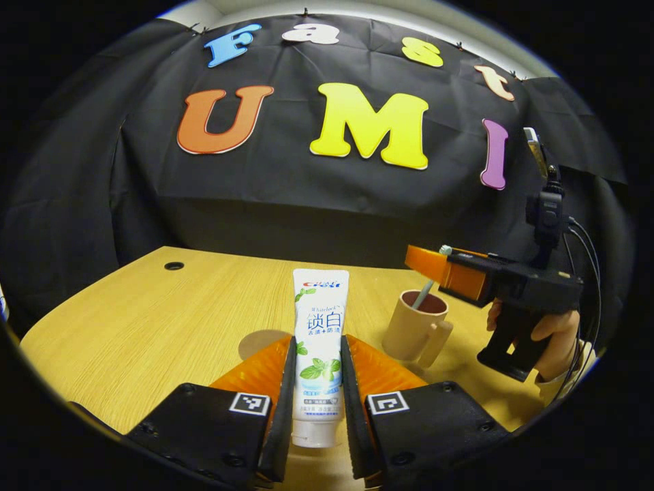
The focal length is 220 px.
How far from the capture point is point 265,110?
0.50 metres

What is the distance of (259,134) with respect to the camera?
51.9cm

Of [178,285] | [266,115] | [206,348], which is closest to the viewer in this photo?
[206,348]

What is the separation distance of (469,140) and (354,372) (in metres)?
0.80

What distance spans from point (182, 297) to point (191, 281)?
70 mm

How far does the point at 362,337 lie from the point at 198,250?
1.795ft

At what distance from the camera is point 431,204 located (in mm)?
603

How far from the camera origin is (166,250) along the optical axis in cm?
53.5

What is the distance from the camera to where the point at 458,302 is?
471 millimetres

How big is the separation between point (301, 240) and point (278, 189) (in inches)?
6.96

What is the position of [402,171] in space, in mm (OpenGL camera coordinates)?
(225, 248, -584)

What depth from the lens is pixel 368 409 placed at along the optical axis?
5.9 cm

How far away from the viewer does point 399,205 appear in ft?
1.99

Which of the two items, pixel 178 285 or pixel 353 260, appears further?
pixel 353 260

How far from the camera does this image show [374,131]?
54.6 cm

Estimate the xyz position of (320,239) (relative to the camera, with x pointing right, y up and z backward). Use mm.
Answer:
(-18, 21, -625)

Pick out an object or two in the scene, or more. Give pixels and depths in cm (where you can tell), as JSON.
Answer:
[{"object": "toothbrush", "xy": [422, 294]}, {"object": "white toothpaste tube", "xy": [319, 340], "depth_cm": 12.1}, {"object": "brown coaster", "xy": [255, 340], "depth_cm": 27.4}, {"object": "beige cup", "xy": [413, 334], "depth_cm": 24.6}, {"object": "wooden table", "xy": [159, 320], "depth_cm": 25.2}]

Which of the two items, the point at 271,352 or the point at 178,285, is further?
the point at 178,285
